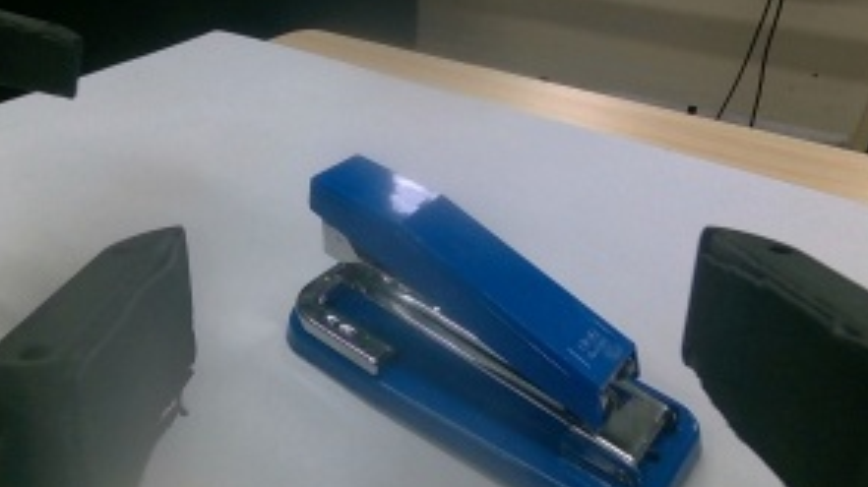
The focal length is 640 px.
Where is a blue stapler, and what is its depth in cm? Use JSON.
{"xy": [435, 320], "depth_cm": 20.0}
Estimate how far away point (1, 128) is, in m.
0.414
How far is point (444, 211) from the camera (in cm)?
19.7
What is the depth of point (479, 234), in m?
0.192
